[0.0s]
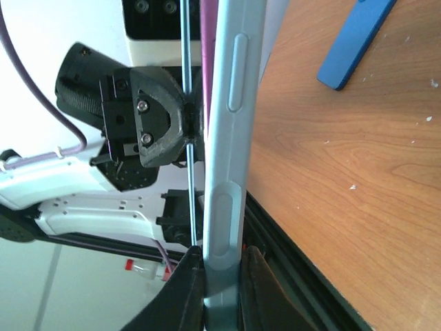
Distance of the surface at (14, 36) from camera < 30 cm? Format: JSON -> {"value": false}
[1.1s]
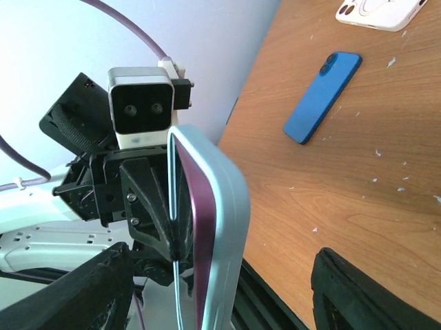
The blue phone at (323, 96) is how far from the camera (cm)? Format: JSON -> {"value_cm": 39.9}
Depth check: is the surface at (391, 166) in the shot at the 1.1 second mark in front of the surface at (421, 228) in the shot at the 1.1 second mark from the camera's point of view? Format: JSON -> {"value": false}
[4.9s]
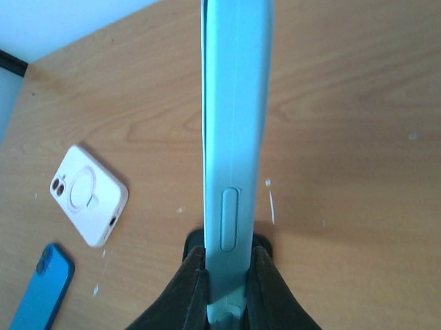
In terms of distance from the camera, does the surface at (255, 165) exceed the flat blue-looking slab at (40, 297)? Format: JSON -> {"value": false}
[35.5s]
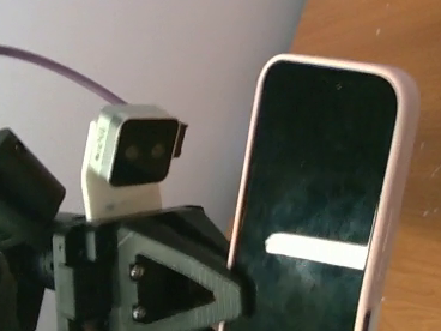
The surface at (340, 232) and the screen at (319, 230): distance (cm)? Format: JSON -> {"value_cm": 1.0}
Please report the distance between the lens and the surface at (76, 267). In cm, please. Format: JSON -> {"value_cm": 25.3}
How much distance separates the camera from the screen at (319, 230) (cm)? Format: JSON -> {"value_cm": 18.9}
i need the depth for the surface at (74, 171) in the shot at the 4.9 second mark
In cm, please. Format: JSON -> {"value_cm": 36.9}
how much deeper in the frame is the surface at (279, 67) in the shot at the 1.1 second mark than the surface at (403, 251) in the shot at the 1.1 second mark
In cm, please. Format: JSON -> {"value_cm": 33.9}
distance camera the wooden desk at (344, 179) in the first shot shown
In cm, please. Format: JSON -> {"value_cm": 29.3}
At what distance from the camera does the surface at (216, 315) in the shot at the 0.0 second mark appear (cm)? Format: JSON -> {"value_cm": 7.9}
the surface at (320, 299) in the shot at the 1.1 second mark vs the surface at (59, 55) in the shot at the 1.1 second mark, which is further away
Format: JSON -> {"value": "surface at (59, 55) in the shot at the 1.1 second mark"}
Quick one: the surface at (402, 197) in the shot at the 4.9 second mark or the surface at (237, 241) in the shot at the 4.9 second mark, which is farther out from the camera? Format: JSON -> {"value": "surface at (402, 197) in the shot at the 4.9 second mark"}
